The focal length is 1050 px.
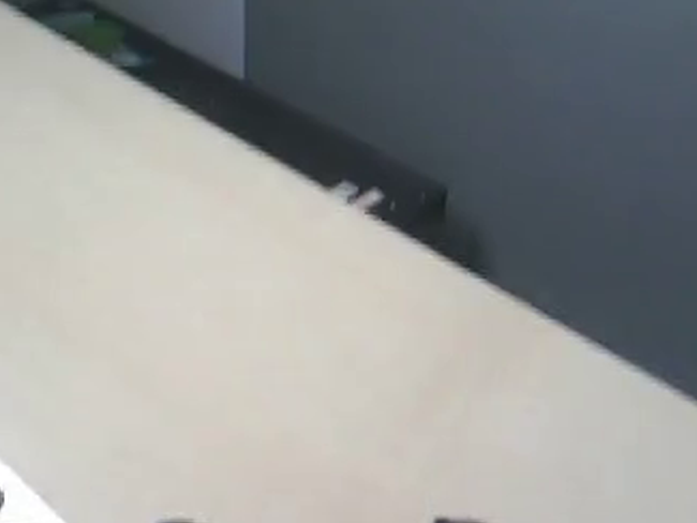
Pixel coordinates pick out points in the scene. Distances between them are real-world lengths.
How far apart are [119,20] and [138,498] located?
0.88 meters

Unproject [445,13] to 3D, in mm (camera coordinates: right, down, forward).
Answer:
(80, -207, 899)

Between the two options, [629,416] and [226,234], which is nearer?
[629,416]

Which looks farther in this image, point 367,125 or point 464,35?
point 367,125

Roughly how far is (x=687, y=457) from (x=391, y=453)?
5.12 inches

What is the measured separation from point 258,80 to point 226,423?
0.74 m

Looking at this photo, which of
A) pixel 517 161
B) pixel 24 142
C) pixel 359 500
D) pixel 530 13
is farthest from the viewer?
pixel 517 161

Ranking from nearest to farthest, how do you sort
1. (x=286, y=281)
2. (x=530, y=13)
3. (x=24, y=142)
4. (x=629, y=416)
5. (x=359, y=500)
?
1. (x=359, y=500)
2. (x=629, y=416)
3. (x=286, y=281)
4. (x=24, y=142)
5. (x=530, y=13)

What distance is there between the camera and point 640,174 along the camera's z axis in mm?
817

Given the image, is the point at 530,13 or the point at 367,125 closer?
the point at 530,13

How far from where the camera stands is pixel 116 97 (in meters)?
0.67

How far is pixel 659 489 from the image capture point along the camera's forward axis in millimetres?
444

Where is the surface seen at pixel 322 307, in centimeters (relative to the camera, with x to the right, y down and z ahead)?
(-1.3, 2.3, 52.1)

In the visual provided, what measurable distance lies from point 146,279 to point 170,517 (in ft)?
0.50

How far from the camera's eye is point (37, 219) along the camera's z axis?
0.56 m

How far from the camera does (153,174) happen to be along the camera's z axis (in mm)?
605

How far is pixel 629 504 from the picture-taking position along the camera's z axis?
1.428 ft

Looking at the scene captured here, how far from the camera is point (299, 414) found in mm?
460

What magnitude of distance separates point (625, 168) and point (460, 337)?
36.8 cm

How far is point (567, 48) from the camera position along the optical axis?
82.2cm

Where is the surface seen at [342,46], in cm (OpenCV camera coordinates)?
(-0.6, -20.4, 101.3)

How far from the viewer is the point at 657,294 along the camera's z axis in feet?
2.79

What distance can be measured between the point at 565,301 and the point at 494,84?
19.9 cm
